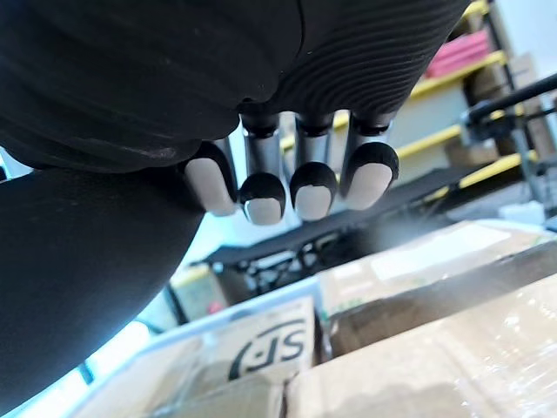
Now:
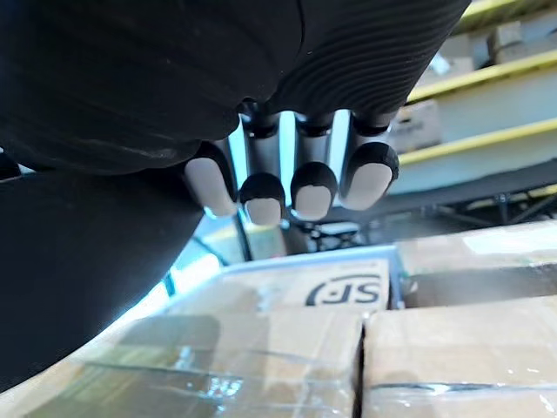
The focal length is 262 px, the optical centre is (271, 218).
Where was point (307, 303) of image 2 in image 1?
[230, 376]
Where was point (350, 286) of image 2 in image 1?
[276, 339]
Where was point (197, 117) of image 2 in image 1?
on the gripper
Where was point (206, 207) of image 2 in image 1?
on the gripper
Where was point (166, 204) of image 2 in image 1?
on the gripper
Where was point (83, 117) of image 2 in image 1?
on the gripper
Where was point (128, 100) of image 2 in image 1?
on the gripper
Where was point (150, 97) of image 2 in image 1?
on the gripper
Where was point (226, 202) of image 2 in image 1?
on the gripper
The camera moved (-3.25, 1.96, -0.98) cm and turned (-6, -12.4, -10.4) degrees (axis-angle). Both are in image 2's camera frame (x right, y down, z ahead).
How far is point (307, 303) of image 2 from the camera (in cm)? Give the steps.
Match in image 1: (230, 376)
Lens distortion: small
Without the rotation = (230, 376) rotated by (6, 12.4, 10.4) degrees = (264, 334)
Parallax in x = 264 - 307 = -43 px
Pixels from centre = 264 - 271 = -7 px
Depth = (focal length * move right - pixels from centre * move ahead) / parallax = (262 * (-3.25) - (-7) * (-0.98)) / (-43) = (-851.5 - 6.86) / (-43) = -858.36 / (-43) = 20.0 cm
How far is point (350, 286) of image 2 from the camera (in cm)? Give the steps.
Match in image 1: (276, 339)
Lens distortion: small
Without the rotation = (276, 339) rotated by (6, 12.4, 10.4) degrees = (313, 313)
Parallax in x = 313 - 350 = -37 px
Pixels from centre = 313 - 271 = 42 px
Depth = (focal length * move right - pixels from centre * move ahead) / parallax = (262 * (-3.25) - 42 * (-0.98)) / (-37) = (-851.5 - (-41.16)) / (-37) = -810.34 / (-37) = 21.9 cm
